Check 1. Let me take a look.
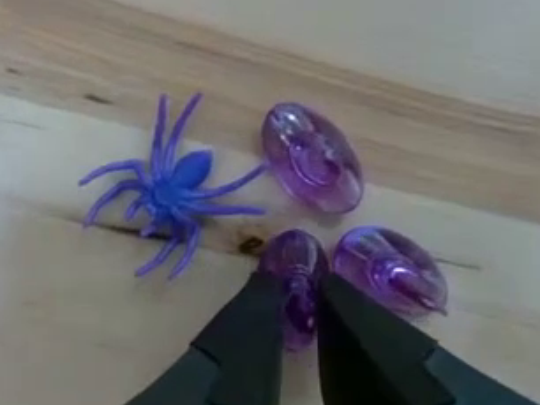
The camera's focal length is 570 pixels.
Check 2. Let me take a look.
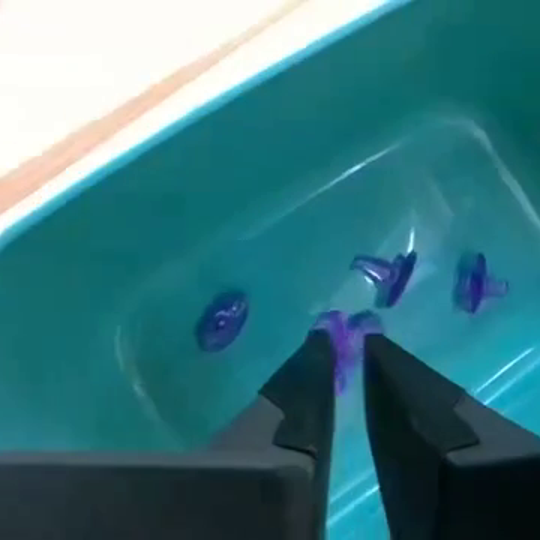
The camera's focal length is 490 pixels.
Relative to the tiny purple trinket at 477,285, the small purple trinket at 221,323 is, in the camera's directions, 9.9 cm to the left, 1.3 cm down and 1.8 cm back.
